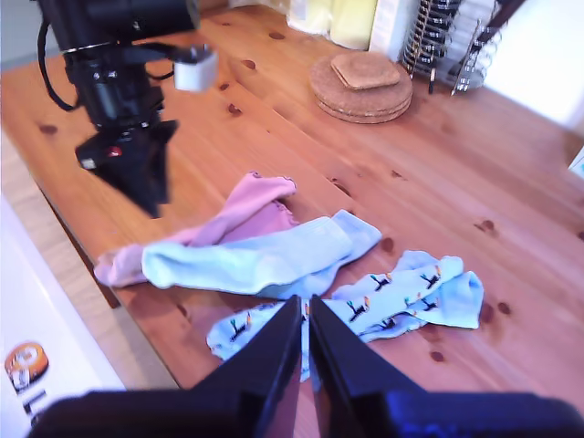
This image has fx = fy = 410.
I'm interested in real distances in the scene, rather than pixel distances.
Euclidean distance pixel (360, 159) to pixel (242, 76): 30 centimeters
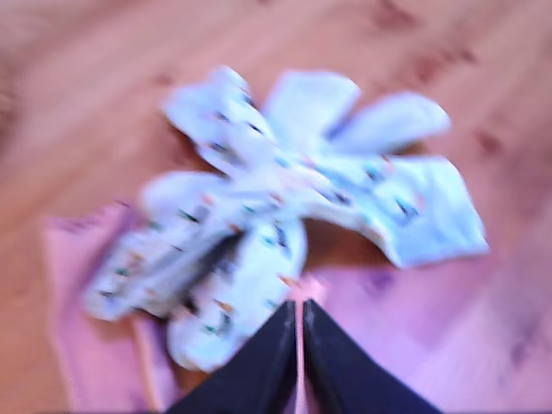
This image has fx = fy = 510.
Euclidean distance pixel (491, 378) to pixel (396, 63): 28 centimeters
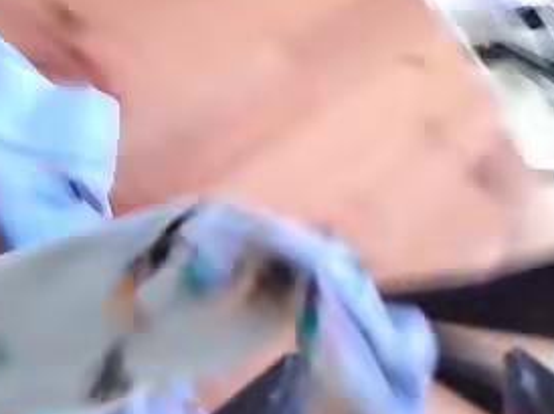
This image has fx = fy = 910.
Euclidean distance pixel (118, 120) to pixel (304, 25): 18 centimeters
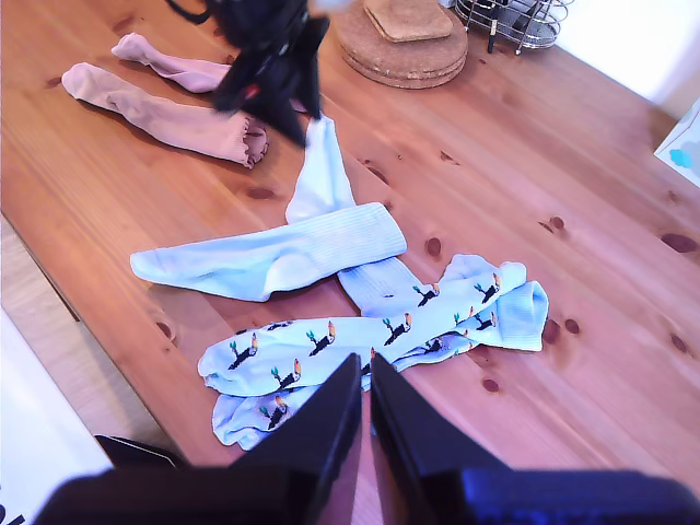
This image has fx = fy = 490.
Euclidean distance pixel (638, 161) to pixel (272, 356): 52 centimeters
